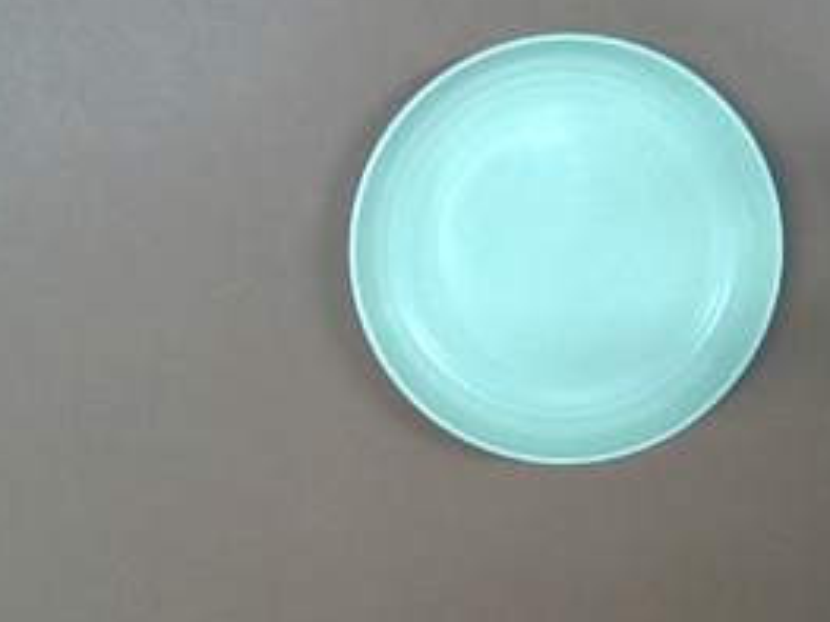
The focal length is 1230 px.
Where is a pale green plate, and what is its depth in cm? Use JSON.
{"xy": [566, 213], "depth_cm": 54.1}
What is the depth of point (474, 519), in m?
0.563
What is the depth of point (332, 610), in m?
0.571
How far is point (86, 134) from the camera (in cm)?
54.0
